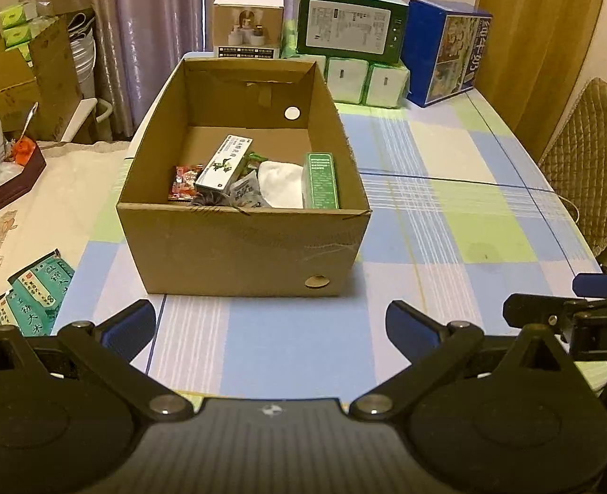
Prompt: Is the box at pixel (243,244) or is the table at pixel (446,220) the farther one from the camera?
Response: the table

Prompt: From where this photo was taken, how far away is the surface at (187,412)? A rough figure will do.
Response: 2 inches

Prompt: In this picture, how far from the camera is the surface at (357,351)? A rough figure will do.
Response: 14 inches

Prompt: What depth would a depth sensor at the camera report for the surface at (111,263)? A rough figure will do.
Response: 15 inches

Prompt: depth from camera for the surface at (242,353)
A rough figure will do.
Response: 13 inches

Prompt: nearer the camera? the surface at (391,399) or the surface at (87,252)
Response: the surface at (391,399)

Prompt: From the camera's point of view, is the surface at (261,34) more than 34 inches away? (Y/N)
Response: N

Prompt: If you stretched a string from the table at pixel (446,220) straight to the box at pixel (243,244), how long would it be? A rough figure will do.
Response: 13 inches

